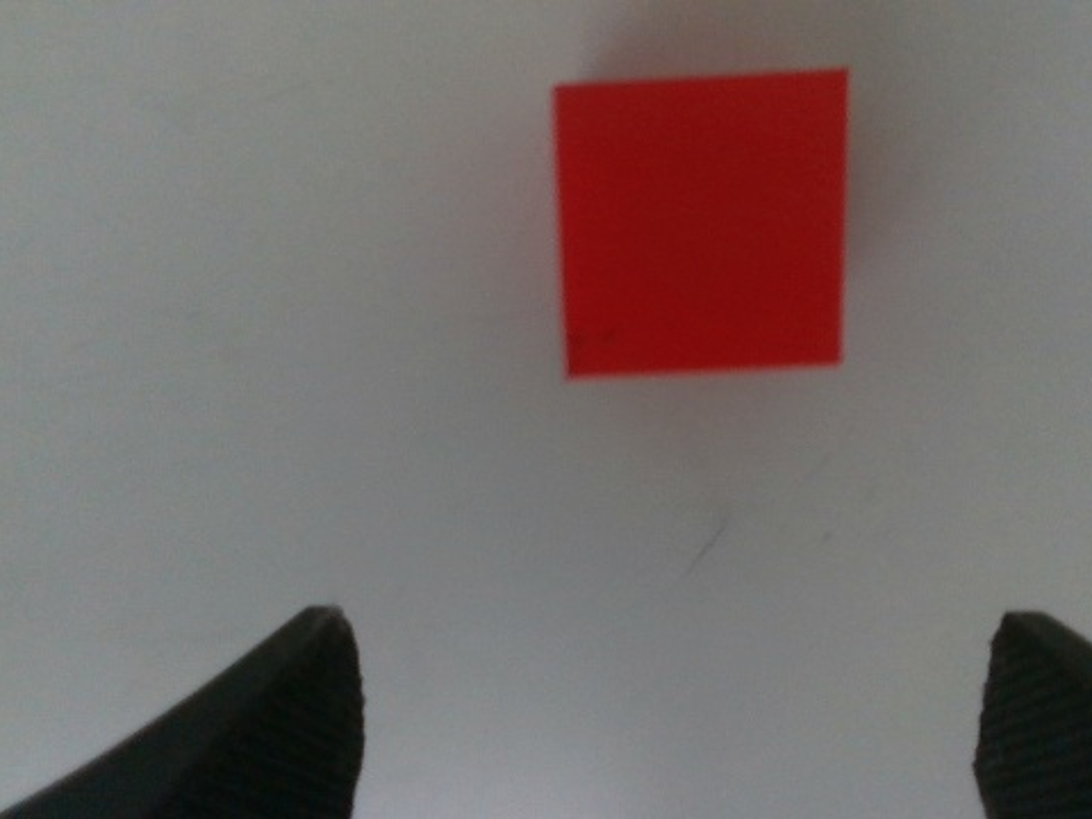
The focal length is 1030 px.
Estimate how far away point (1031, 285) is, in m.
0.223
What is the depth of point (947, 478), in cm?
23.3
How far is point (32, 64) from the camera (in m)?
0.215
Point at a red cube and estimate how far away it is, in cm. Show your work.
Pixel: (701, 219)
Edge pixels: (699, 75), (712, 370)
Apparent size = √((712 - 699)² + (370 - 75)²) = 295 px
Actual size ≈ 4.9 cm
Depth = focal length · actual size / apparent size = 1030 · 4.9 / 295 = 17.1 cm
